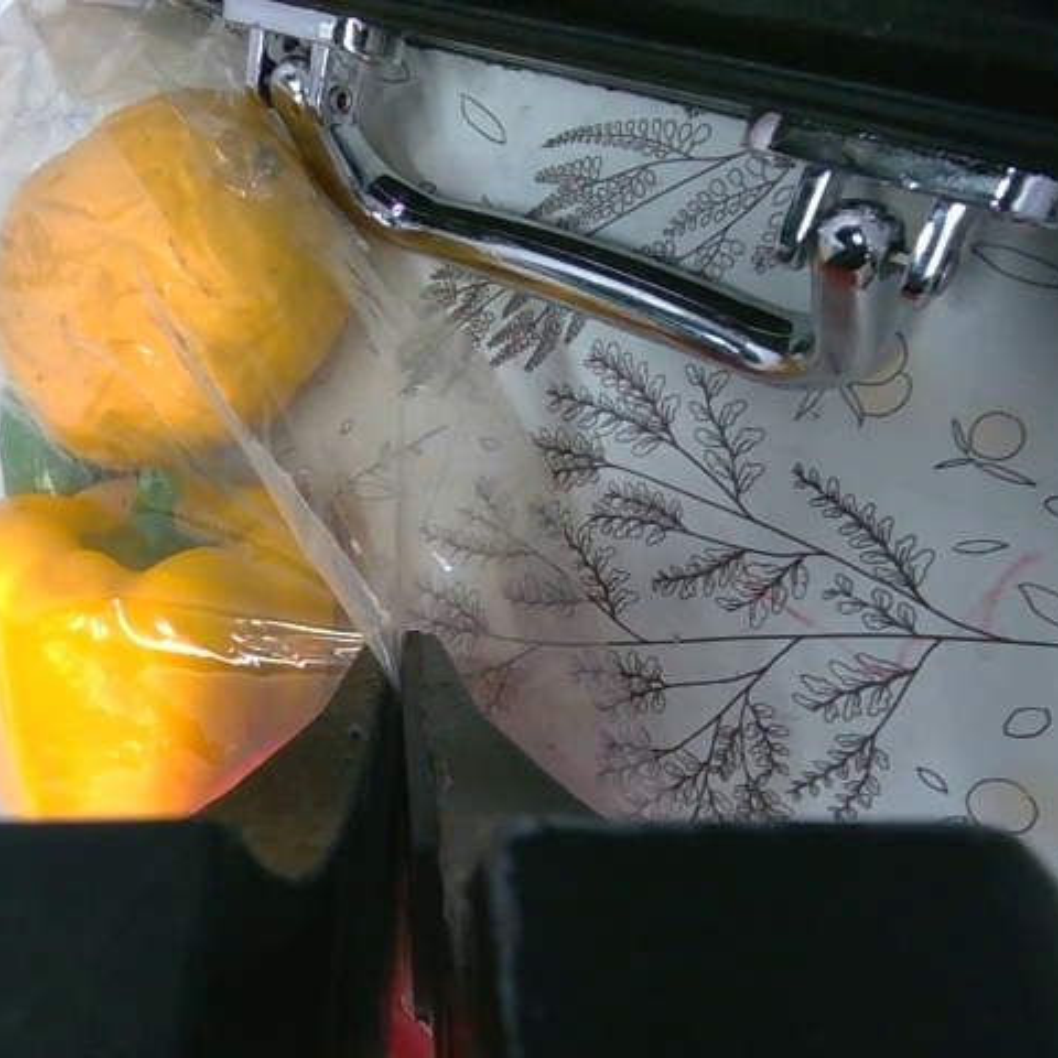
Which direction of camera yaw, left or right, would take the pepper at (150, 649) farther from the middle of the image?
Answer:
right
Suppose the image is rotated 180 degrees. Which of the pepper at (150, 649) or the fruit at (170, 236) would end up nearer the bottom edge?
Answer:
the fruit
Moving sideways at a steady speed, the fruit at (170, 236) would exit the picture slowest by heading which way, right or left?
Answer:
right
